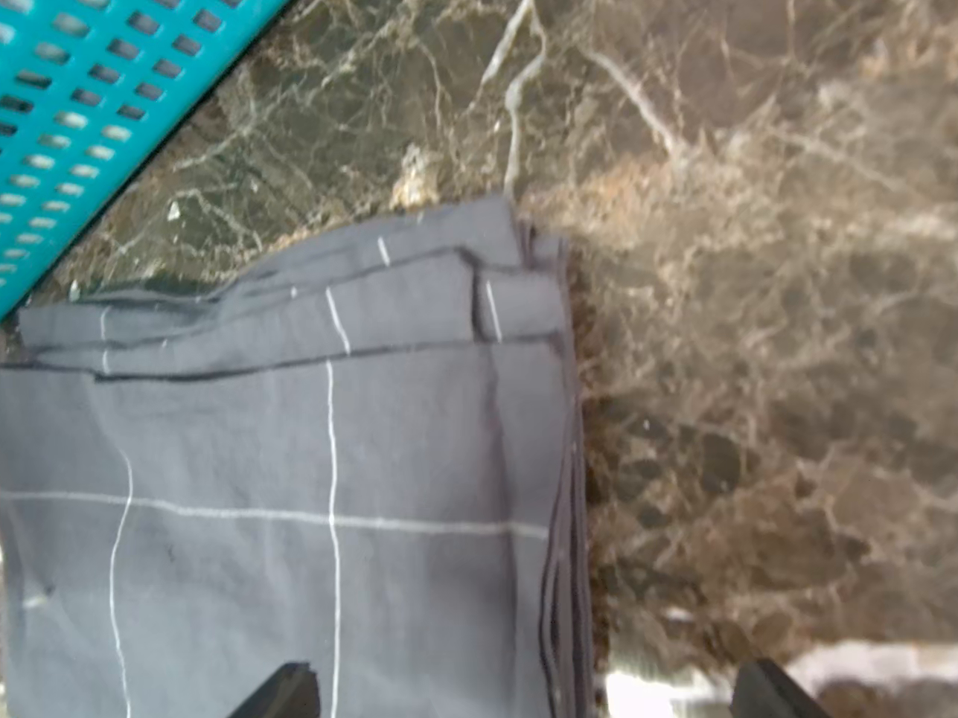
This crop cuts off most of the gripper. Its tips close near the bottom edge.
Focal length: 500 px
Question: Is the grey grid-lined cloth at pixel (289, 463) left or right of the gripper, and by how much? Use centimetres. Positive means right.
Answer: -6.9

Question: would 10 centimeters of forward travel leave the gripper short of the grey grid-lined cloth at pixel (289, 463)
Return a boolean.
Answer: False

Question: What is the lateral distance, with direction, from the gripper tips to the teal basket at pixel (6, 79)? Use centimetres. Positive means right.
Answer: -14.8

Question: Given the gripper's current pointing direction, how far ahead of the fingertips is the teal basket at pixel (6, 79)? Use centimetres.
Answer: 10.3

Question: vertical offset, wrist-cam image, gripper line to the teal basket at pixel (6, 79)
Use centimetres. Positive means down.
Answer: -10.3

